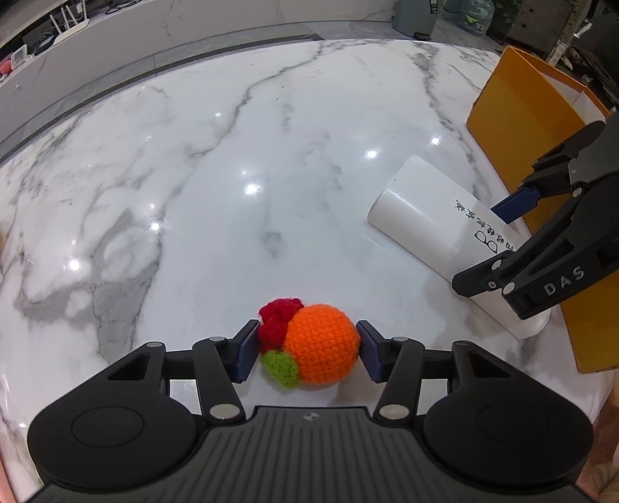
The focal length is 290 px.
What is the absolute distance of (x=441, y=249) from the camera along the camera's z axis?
167mm

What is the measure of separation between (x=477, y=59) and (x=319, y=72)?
1.099 feet

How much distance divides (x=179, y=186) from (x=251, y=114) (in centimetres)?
9.3

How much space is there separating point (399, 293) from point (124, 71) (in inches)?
53.92

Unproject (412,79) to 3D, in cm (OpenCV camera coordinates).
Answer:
(12.1, -21.2, 28.0)

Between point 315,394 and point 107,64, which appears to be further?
point 107,64

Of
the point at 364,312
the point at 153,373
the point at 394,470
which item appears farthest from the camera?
the point at 364,312

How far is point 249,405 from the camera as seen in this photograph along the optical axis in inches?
5.60

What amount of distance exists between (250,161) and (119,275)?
126 millimetres

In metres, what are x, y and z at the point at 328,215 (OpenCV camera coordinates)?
(0.011, -0.027, 0.190)

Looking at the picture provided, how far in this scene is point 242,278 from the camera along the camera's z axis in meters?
0.17

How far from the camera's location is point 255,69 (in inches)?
10.28

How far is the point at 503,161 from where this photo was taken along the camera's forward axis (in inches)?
8.35

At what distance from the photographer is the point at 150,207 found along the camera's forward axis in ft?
0.60

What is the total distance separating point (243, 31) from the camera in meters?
0.98

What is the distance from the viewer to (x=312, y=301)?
16.6 centimetres

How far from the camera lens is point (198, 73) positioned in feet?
0.83

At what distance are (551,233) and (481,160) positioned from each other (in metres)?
0.16

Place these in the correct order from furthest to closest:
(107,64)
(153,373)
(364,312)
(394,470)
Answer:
(107,64) > (364,312) > (153,373) > (394,470)

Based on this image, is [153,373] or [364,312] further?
[364,312]

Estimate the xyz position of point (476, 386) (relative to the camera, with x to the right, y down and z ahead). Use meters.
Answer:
(0.044, 0.035, 0.062)

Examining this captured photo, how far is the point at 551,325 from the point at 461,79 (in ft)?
1.09

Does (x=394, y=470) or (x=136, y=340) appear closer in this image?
(x=394, y=470)
